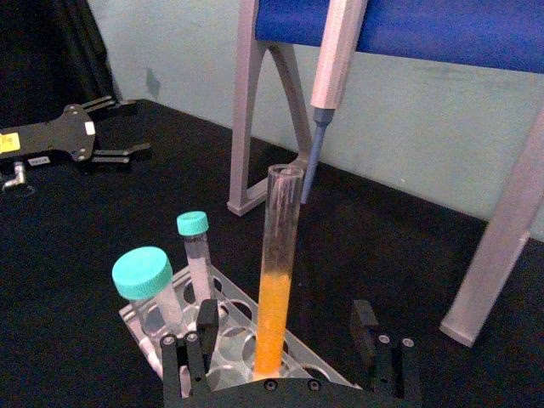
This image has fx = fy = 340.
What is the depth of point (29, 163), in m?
0.341
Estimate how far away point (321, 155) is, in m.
0.529
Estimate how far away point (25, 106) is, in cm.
84.8
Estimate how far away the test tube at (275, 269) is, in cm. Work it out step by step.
Real size ~ 1.8 cm
Endpoints: (261, 268), (291, 272)
Apparent size = sqrt((291 - 261)**2 + (272 - 268)**2) = 30 px
Depth = focal length * real size / apparent size = 340 * 1.8 / 30 = 20.4 cm
